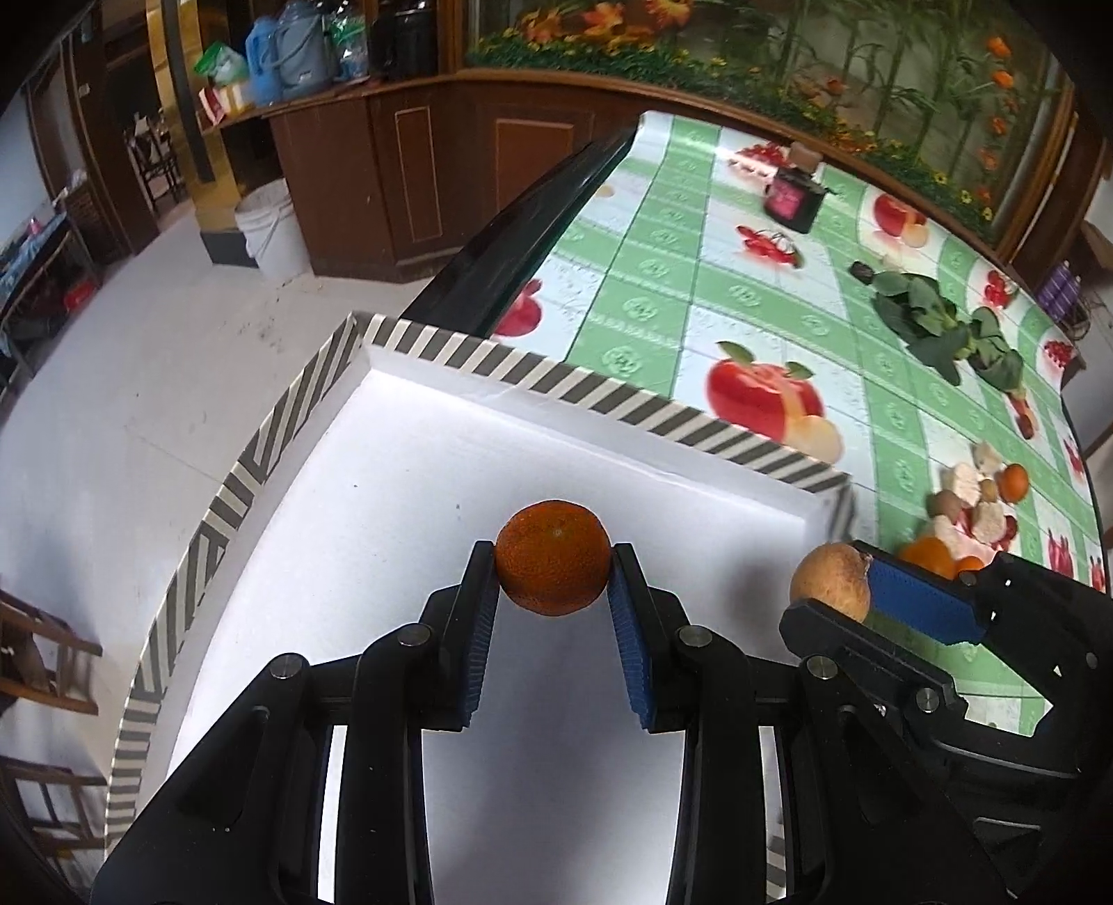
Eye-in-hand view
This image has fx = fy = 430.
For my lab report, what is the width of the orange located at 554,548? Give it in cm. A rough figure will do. 3 centimetres
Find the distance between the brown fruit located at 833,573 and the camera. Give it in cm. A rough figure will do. 10 centimetres
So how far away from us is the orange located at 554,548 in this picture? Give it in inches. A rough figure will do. 4 inches
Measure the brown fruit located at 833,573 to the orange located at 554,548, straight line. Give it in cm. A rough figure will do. 8 centimetres
